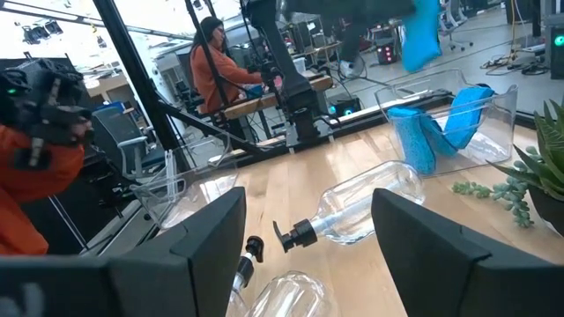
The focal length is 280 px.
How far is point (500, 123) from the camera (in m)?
0.414
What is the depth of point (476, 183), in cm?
38.2
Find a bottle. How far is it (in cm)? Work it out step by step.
Location: (341, 223)
Edge pixels: (283, 245), (418, 177)
Size in the image = √((418 - 283)² + (245 - 177)²) = 151 px
Actual size ≈ 20.0 cm
Distance from the camera = focal length × actual size / size in the image = 280 × 20.0 / 151 = 37.1 cm
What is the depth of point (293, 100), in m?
0.722
